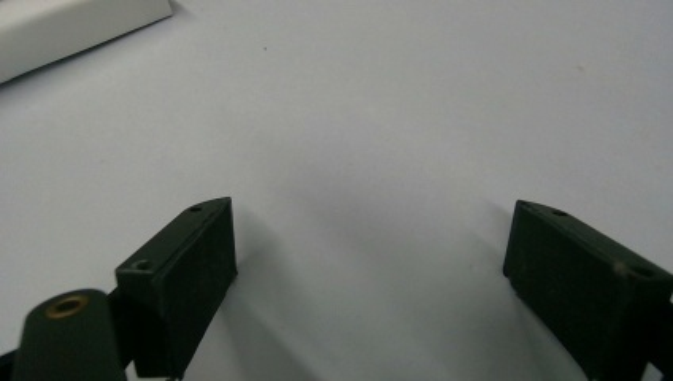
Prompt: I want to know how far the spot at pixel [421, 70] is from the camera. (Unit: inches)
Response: It's roughly 5.4 in from the lens.

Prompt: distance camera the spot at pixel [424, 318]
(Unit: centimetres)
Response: Depth: 9.2 cm.

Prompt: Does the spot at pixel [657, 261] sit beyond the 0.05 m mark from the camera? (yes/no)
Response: yes

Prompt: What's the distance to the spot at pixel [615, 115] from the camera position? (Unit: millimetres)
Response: Depth: 125 mm.

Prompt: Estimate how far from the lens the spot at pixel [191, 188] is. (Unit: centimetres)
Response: It's about 11.4 cm away.

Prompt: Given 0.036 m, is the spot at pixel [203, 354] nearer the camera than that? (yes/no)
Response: no

